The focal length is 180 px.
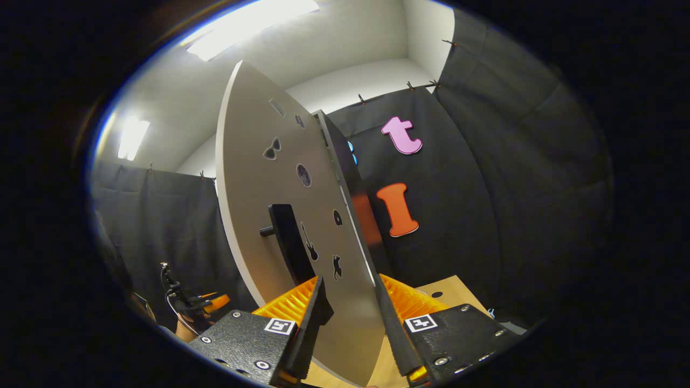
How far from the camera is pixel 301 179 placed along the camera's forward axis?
0.905ft

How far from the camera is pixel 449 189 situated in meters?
0.804

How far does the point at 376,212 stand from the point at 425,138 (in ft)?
1.850

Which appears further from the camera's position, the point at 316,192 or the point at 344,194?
the point at 344,194

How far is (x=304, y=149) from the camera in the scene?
337 mm

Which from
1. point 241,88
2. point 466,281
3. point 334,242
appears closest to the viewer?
point 241,88

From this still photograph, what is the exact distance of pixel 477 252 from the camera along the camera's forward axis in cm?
70.1

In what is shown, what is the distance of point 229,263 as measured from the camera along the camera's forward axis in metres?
0.796

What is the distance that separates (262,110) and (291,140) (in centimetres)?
8.9

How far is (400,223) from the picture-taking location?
2.856 feet

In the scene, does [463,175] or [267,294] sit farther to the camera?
[463,175]

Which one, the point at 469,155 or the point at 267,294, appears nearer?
the point at 267,294

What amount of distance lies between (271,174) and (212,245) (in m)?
1.045

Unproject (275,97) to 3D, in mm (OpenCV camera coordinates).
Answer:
(-144, -233, 273)

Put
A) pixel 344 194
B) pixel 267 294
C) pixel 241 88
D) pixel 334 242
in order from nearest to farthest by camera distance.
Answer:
pixel 267 294, pixel 241 88, pixel 334 242, pixel 344 194

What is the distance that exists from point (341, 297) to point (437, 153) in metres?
0.924

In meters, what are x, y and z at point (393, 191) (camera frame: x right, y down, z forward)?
(0.255, -0.041, 0.909)

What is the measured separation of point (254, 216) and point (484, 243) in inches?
40.78

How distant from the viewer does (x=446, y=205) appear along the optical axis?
803mm

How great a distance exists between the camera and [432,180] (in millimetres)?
844

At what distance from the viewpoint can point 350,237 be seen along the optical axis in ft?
1.340

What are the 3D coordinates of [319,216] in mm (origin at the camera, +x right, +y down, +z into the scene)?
(-47, 35, 292)

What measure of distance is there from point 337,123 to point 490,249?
132.1 centimetres
